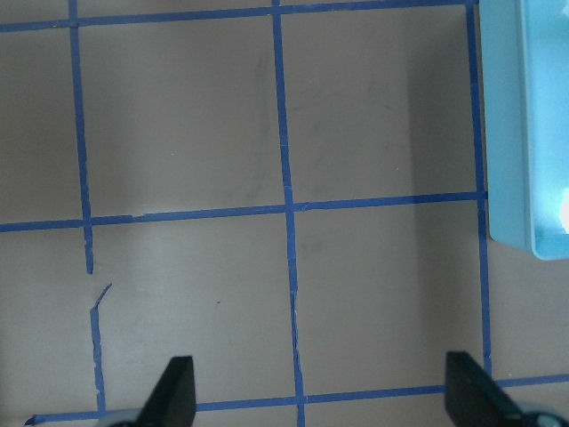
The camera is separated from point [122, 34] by 49.5 centimeters.
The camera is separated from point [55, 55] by 49.5 centimeters.
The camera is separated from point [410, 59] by 50.4 centimeters.
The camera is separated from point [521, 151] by 42.8 centimeters.
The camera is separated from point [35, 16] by 49.2 centimeters.
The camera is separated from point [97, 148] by 50.0 centimeters.
